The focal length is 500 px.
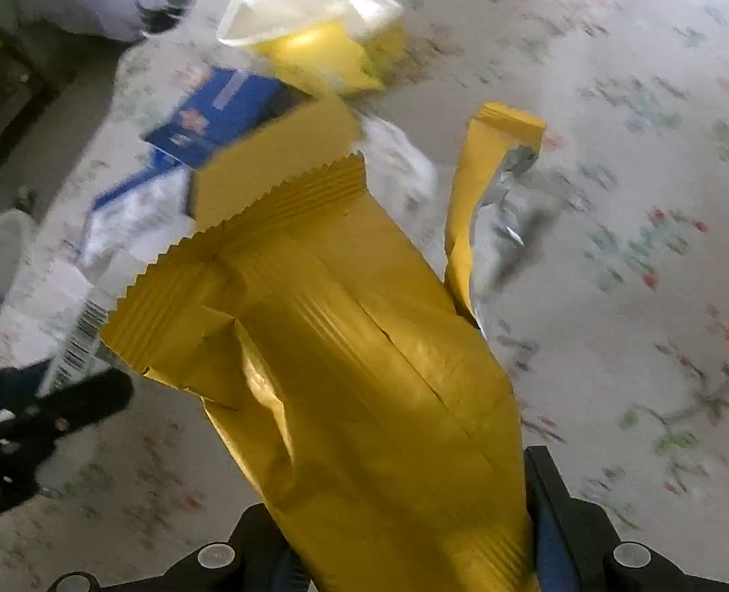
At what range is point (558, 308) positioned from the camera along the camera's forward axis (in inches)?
6.88

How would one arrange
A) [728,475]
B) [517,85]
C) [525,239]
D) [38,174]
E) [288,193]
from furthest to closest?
1. [38,174]
2. [517,85]
3. [525,239]
4. [728,475]
5. [288,193]

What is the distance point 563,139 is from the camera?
0.681 ft

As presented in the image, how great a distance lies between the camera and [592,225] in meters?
0.184

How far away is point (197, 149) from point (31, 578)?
26.7cm

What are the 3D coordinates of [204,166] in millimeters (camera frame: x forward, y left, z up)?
(247, 84, 68)

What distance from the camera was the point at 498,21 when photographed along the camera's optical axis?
26.7 cm

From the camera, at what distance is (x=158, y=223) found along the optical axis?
251 mm

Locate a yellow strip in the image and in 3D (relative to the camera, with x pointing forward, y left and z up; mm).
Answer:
(478, 186), at (85, -20, 19)

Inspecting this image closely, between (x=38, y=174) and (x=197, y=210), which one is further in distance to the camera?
(x=38, y=174)

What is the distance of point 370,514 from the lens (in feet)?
0.235

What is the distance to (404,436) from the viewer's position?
73mm

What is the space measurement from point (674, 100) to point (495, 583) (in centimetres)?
22.9

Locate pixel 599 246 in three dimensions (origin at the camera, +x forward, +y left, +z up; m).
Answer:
(0.179, -0.090, 0.020)

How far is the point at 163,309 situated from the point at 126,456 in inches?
7.40

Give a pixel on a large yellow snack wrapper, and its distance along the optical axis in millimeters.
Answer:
(350, 385), 74 millimeters

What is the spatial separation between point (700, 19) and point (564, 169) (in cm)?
15.4

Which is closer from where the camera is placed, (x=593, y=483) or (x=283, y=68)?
(x=593, y=483)

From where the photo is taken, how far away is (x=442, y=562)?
71 millimetres
